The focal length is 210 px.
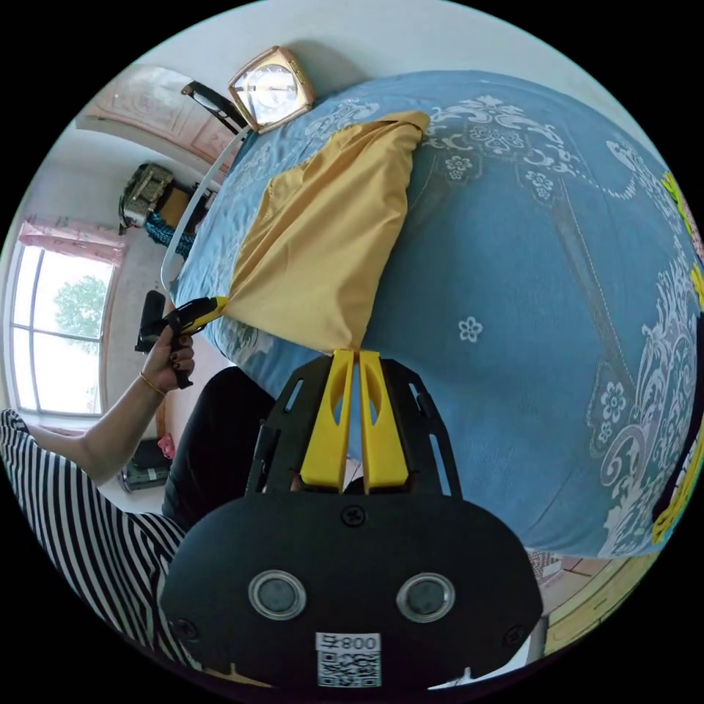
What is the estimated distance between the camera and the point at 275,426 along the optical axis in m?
0.074

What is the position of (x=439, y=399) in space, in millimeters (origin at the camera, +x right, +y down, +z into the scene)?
(71, 34, 161)

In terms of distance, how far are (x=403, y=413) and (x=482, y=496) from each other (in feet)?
0.452

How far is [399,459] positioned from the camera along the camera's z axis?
65 millimetres

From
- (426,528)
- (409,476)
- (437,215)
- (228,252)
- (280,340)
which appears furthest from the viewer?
(228,252)

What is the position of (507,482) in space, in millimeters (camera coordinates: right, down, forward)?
(126, 102, 122)

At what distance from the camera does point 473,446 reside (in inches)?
5.57

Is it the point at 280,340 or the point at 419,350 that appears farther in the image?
the point at 280,340

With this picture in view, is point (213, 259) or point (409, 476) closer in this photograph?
point (409, 476)

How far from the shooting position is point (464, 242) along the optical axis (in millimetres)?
161

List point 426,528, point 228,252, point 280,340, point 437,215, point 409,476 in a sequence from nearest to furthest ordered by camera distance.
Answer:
point 426,528 < point 409,476 < point 437,215 < point 280,340 < point 228,252

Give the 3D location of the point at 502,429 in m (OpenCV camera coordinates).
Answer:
(0.117, 0.056, 0.132)

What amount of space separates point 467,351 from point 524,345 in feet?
0.163

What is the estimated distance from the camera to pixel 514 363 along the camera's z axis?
135 millimetres

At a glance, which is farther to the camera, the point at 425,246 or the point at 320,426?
the point at 425,246

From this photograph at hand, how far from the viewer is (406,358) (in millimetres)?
179

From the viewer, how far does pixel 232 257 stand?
14.61 inches

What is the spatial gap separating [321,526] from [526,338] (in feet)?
0.597

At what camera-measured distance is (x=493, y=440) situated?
13.4cm

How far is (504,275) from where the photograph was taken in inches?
5.61

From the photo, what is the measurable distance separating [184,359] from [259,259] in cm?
19.5

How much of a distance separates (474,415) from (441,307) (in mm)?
95

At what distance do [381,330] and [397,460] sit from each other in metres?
0.143
